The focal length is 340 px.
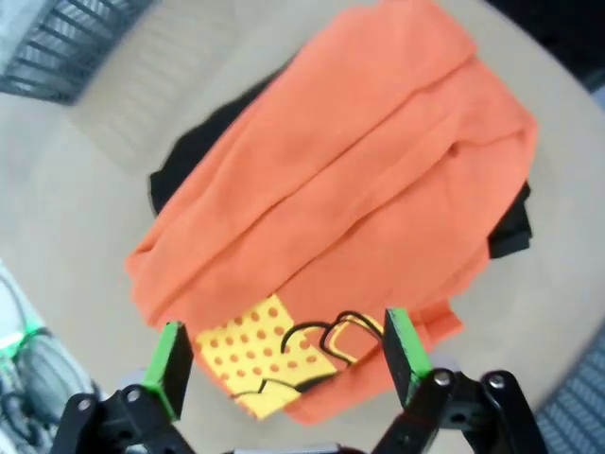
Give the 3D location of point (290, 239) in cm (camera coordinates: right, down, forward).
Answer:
(-0.6, 0.2, 19.7)

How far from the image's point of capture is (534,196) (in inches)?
10.19

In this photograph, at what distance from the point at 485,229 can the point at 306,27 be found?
0.234 metres

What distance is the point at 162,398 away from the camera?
9.5cm

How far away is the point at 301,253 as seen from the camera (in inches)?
7.77

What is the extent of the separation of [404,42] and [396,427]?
0.212 metres

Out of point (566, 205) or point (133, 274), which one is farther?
point (566, 205)

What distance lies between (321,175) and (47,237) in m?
0.350

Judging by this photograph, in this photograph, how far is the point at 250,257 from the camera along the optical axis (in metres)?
0.200

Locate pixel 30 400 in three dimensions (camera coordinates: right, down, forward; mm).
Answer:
(-582, 354, 506)

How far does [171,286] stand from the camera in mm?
203

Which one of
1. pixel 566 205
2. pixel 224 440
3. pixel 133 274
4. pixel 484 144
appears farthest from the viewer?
pixel 224 440

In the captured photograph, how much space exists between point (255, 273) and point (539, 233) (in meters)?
0.251

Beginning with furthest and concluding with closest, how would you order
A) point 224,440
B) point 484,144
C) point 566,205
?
point 224,440
point 566,205
point 484,144

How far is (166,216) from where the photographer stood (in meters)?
0.225

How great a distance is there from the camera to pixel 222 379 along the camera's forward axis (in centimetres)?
22.0

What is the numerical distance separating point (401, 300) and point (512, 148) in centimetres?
12.7

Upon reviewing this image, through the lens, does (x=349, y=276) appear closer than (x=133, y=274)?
Yes

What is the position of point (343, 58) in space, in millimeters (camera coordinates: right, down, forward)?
(26, -111, 195)

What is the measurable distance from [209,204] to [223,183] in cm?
1.5

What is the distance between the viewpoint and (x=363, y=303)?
200mm

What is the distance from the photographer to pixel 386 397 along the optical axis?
29.1 cm
